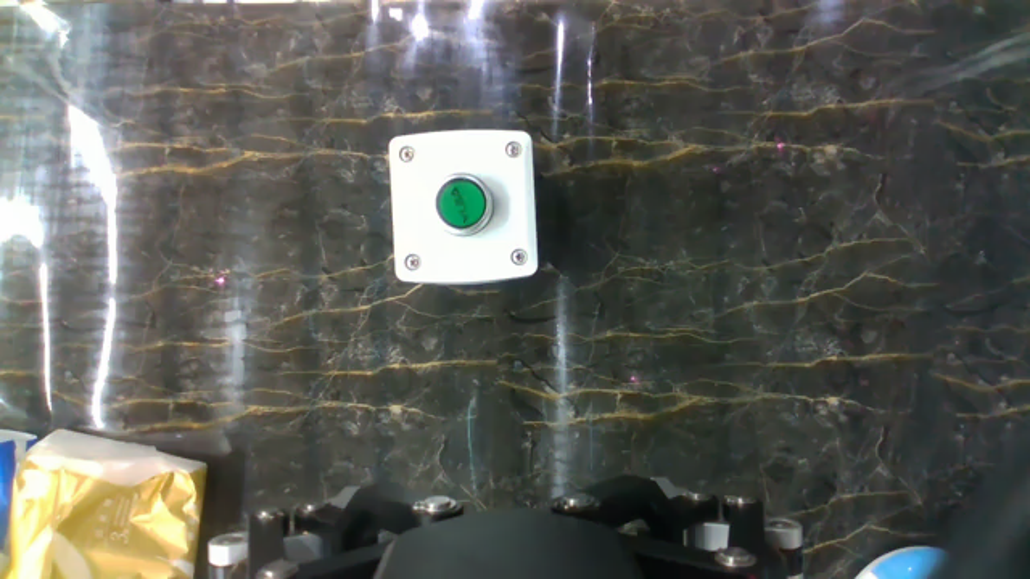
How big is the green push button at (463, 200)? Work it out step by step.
True size ≈ 2.6 cm
Edge pixels: (463, 177), (463, 234)
Size in pixels = 234 - 177 = 57 px
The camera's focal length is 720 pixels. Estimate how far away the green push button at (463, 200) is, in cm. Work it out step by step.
Distance = focal length * true size / size in pixels = 720 * 2.6 / 57 = 32.8 cm
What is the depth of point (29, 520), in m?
0.376
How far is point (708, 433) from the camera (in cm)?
42.2
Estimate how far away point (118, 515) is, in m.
0.381
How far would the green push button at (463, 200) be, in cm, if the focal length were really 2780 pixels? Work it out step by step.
Distance = focal length * true size / size in pixels = 2780 * 2.6 / 57 = 126.8 cm
